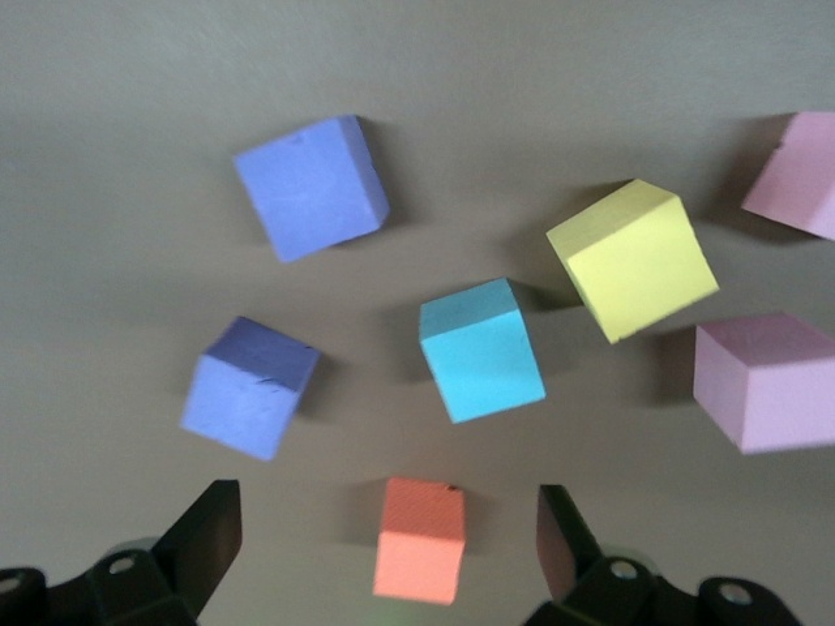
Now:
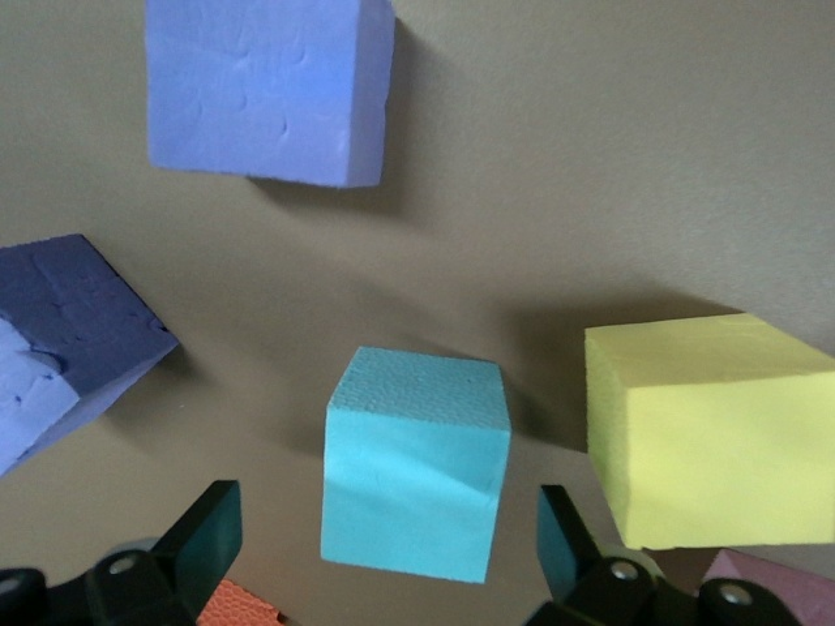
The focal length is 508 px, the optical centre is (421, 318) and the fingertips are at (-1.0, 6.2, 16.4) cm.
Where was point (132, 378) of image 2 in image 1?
[306, 381]
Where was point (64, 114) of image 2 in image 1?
[203, 255]
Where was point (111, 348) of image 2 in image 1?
[292, 366]
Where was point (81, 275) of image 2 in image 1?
[254, 336]
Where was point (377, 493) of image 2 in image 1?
[467, 374]
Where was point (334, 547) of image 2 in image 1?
[459, 413]
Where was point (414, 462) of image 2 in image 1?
[477, 348]
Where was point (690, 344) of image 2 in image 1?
[601, 217]
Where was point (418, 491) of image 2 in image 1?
[486, 363]
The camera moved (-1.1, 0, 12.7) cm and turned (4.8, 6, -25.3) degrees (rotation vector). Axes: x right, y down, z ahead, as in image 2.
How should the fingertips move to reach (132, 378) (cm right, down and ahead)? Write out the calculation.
In image 1: (306, 381)
Lens distortion: small
Corrected for the turn = (306, 381) rotated by (-4.8, -6, 25.3) degrees = (222, 356)
Parallax in x = 222 - 132 = 90 px
Pixels from centre = 222 - 421 = -199 px
Depth = (focal length * move right - pixels from centre * move ahead) / parallax = (508 * (-1.1) - (-199) * 12.7) / 90 = (-558.8 - (-2527.3)) / 90 = 1968.5 / 90 = 21.9 cm
Right of the camera = (x - centre x) * depth / focal length = (132 - 421) * 21.9 / 508 = -12.5 cm
Down from the camera = (y - centre y) * depth / focal length = (378 - 318) * 21.9 / 508 = 2.6 cm
From the fingertips = (right, down, depth) - fingertips = (-12.5, 2.6, 21.9) - (-1.0, 6.2, 16.4) = (-11.5, -3.6, 5.5) cm
Between the fingers? no
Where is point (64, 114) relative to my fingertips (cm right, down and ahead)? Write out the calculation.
In image 1: (203, 255)
Lens distortion: small
Corrected for the turn = (203, 255) rotated by (-4.8, -6, 25.3) degrees = (184, 193)
Parallax in x = 184 - 64 = 120 px
Pixels from centre = 184 - 421 = -237 px
Depth = (focal length * move right - pixels from centre * move ahead) / parallax = (508 * (-1.1) - (-237) * 12.7) / 120 = (-558.8 - (-3009.9)) / 120 = 2451.1 / 120 = 20.4 cm
Right of the camera ~ -14.5 cm
Down from the camera ~ -8.3 cm
From the fingertips = (right, down, depth) - fingertips = (-14.5, -8.3, 20.4) - (-1.0, 6.2, 16.4) = (-13.5, -14.5, 4.0) cm
Between the fingers? no
